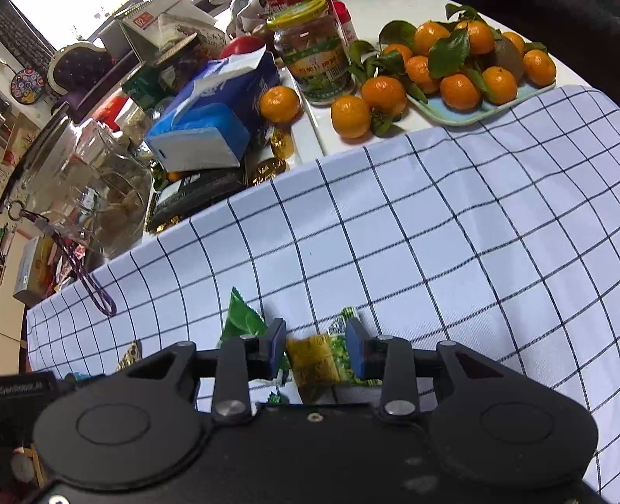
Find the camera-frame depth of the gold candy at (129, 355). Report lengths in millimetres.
Approximately 235 millimeters.
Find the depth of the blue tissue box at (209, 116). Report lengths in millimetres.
Approximately 234 millimeters.
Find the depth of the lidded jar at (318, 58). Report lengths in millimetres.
Approximately 243 millimeters.
